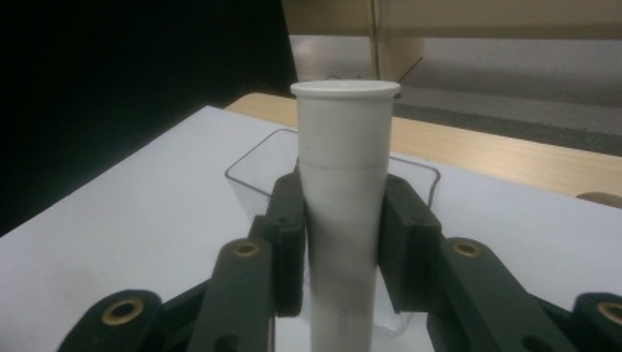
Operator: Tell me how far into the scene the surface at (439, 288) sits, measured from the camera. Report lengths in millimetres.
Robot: 68
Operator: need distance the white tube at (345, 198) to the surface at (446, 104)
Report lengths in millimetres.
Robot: 1733
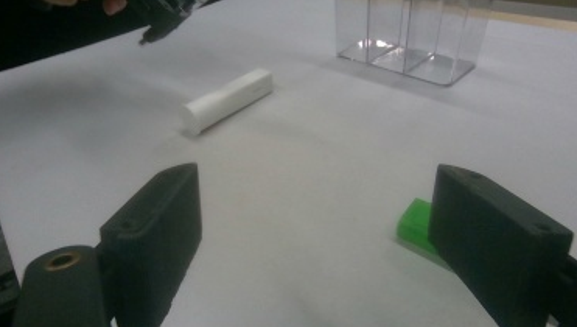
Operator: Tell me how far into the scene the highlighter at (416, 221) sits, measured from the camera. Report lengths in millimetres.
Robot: 174
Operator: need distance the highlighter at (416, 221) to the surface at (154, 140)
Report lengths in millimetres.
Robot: 210
